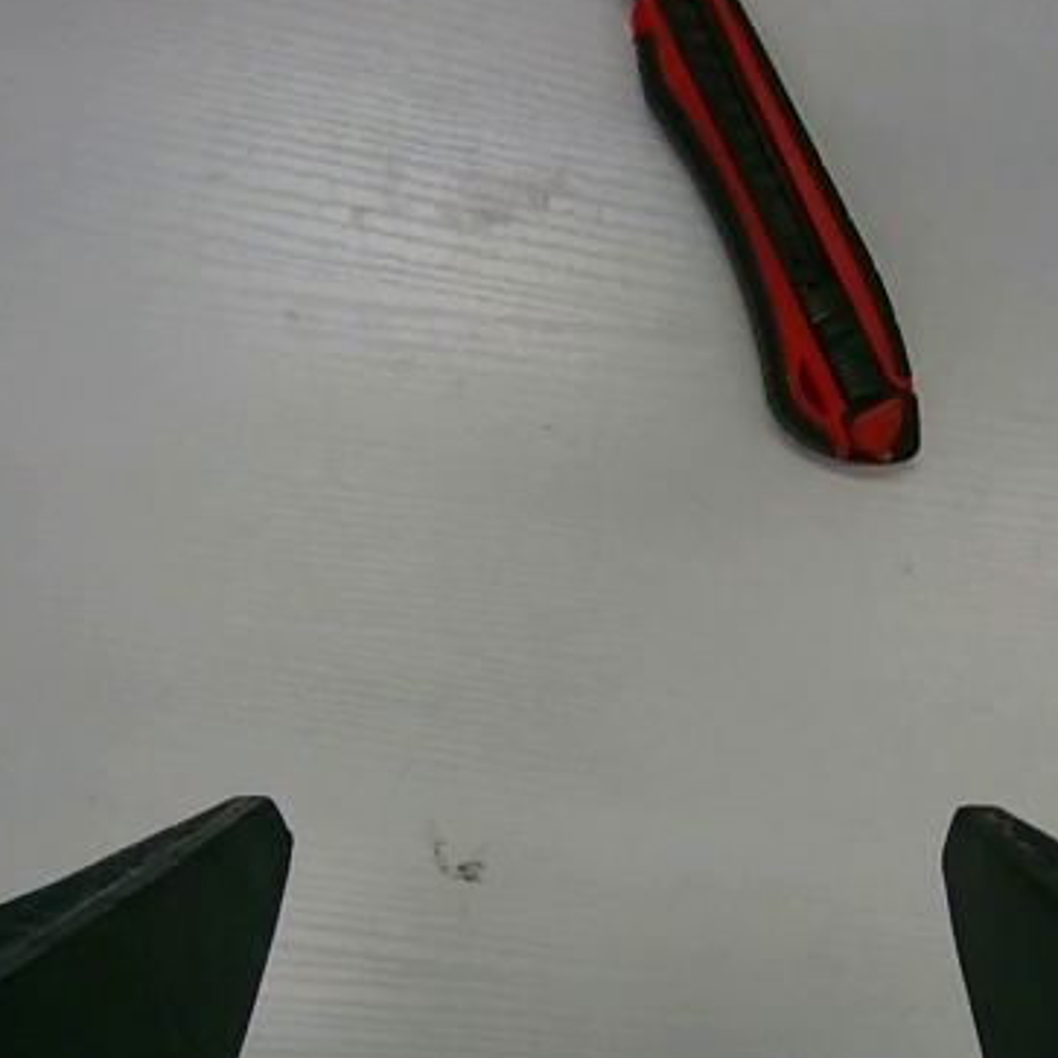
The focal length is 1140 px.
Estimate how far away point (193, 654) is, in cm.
31.9
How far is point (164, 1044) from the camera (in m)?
0.115
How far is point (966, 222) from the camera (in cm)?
32.4
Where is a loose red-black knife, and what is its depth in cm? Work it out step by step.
Location: (779, 228)
Edges: (724, 238), (837, 192)
Size in pixels = √((837 − 724)² + (238 − 192)²) = 122 px
Actual size ≈ 3.3 cm
Distance = focal length × actual size ÷ size in pixels = 1140 × 3.3 ÷ 122 = 30.8 cm
